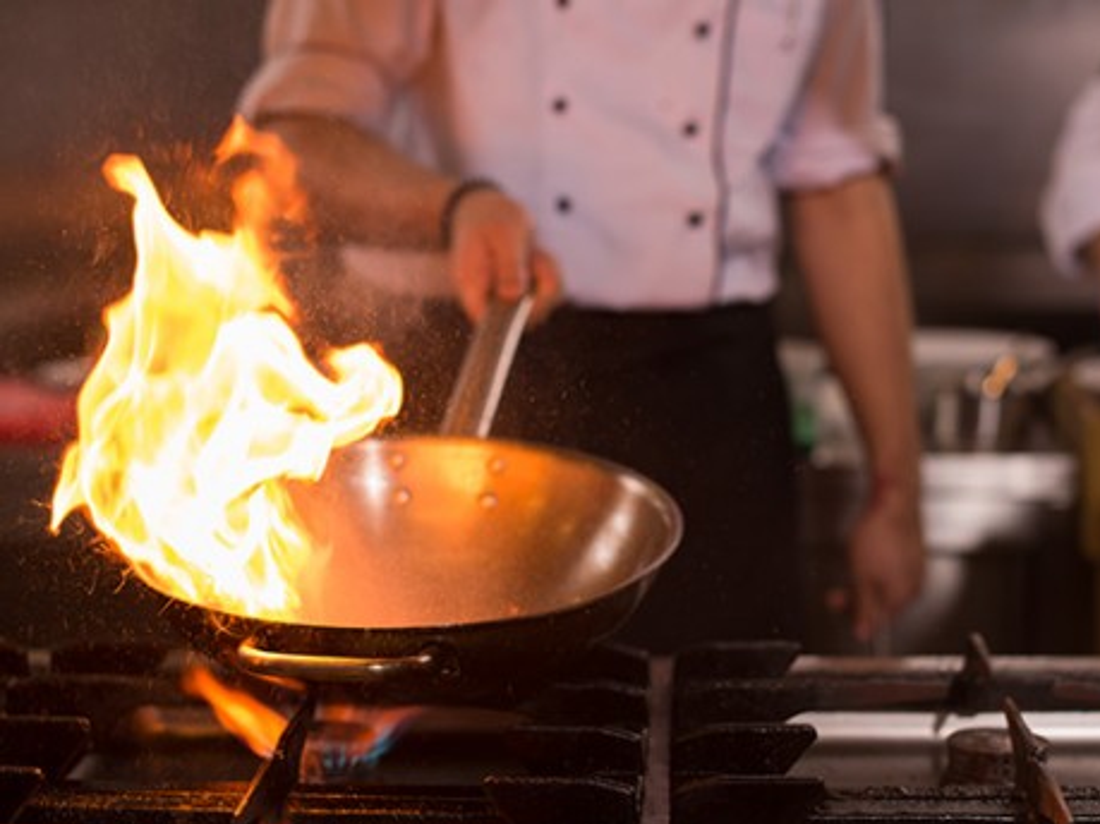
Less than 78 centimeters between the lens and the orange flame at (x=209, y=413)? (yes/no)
no
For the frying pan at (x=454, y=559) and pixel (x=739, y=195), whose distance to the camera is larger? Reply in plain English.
Given the frying pan at (x=454, y=559) and pixel (x=739, y=195), the farther one from the lens is pixel (x=739, y=195).
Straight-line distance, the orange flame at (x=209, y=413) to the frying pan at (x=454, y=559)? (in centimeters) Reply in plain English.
Taking depth into account, the orange flame at (x=209, y=413) and the frying pan at (x=454, y=559) are 18 centimeters apart.
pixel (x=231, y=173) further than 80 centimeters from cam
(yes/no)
yes
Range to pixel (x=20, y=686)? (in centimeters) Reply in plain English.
From the lens, pixel (x=20, y=686) is about 141 centimeters away.
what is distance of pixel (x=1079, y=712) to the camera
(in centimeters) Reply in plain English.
Pixel (x=1079, y=712) appears at a camera distance of 146 centimeters.
